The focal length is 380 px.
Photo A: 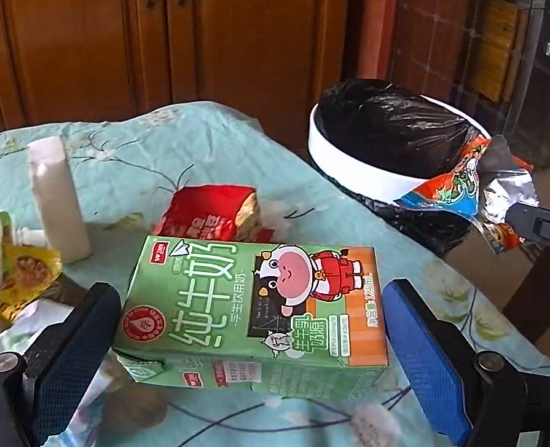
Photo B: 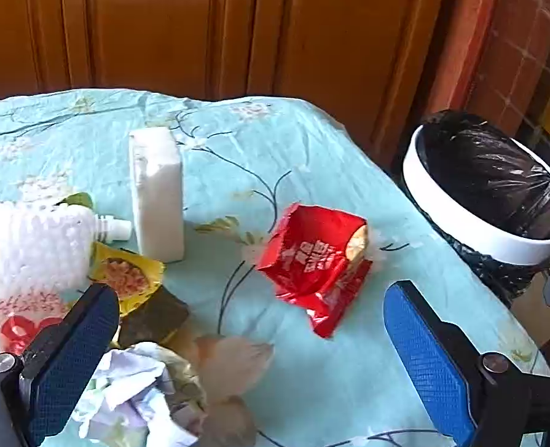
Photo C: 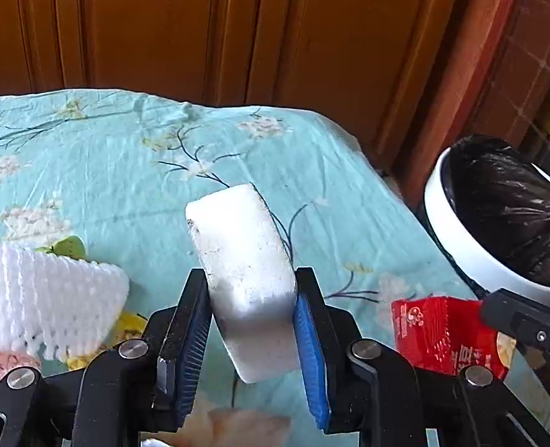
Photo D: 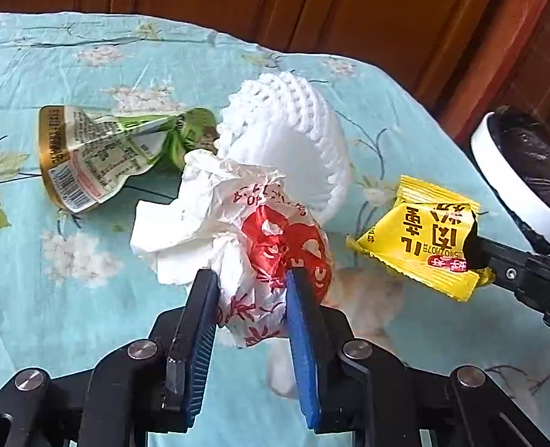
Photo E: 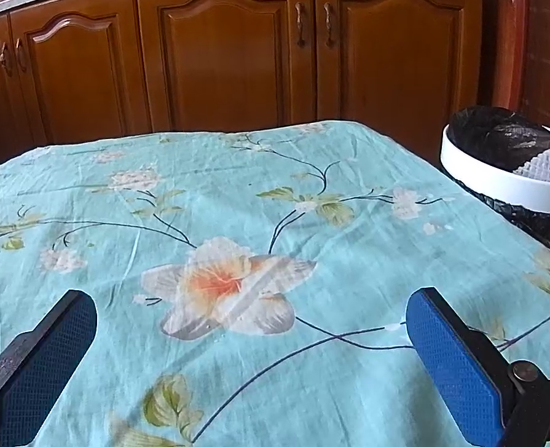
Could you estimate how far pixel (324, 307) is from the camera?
216 millimetres
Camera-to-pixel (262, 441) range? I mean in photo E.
146 millimetres
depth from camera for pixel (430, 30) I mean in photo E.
802 millimetres
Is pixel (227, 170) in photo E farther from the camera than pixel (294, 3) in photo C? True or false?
false
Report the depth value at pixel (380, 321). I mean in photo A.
111 millimetres
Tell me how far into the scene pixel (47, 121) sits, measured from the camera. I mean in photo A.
800 millimetres
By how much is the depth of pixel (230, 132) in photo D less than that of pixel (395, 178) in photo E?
195 millimetres
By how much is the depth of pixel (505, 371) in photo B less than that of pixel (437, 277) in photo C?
206 millimetres
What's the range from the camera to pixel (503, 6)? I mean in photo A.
873 millimetres
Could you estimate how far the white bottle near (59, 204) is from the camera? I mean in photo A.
213 millimetres
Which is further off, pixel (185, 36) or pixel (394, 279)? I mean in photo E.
pixel (185, 36)
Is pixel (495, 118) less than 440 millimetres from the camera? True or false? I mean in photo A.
false
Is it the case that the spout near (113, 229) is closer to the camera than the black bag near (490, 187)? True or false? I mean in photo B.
true
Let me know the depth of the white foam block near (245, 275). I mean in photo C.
113 millimetres
